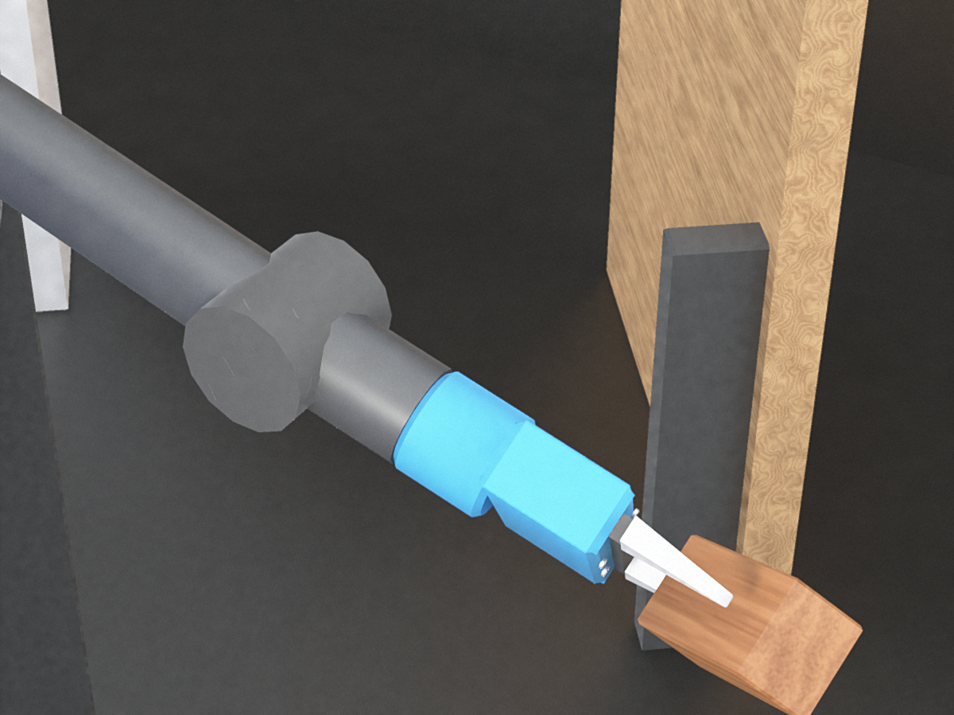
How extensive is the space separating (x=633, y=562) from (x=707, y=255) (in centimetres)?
114.5

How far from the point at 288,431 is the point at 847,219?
94.3cm

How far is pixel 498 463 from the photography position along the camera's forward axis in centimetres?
81.0

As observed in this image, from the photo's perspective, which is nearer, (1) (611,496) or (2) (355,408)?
(1) (611,496)

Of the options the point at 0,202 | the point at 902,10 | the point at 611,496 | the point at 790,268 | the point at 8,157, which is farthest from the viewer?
the point at 902,10

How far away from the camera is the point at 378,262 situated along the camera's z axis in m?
2.97

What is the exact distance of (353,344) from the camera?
86.9cm

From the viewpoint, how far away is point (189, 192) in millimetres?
3120

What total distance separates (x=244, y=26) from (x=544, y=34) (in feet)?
1.74

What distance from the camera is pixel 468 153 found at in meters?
3.22

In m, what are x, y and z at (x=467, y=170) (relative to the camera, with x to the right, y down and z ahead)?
(-0.015, -0.288, 3.177)

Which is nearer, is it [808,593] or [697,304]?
[808,593]

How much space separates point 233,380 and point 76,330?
2008 millimetres

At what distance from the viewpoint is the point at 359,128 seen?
327.6 cm

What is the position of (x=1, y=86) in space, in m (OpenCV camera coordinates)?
(-0.215, -0.122, 0.932)

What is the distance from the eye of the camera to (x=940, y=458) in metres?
2.63

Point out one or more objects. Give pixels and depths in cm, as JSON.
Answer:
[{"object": "block", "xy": [755, 628], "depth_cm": 81.2}]

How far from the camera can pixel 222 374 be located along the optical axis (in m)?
0.88
